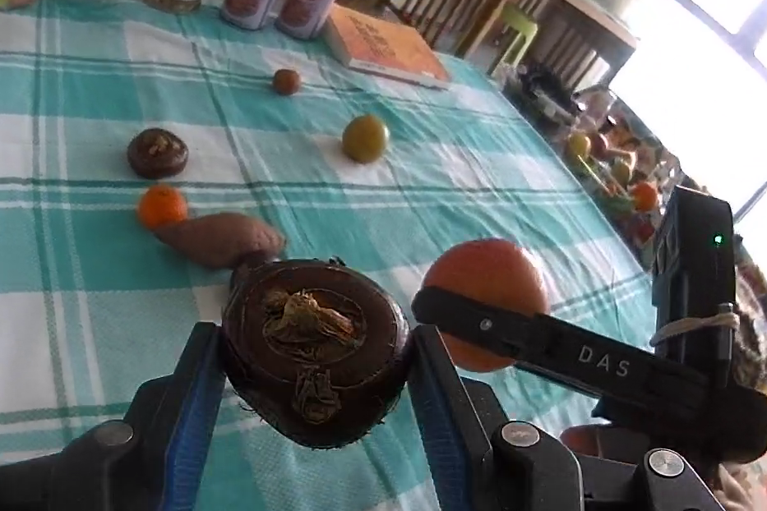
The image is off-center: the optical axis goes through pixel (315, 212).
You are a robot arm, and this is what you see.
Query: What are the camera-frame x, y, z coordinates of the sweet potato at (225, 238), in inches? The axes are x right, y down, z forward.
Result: (-2.3, 0.9, 13.3)
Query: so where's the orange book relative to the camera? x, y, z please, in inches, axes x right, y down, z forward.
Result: (4.7, -9.4, 29.3)
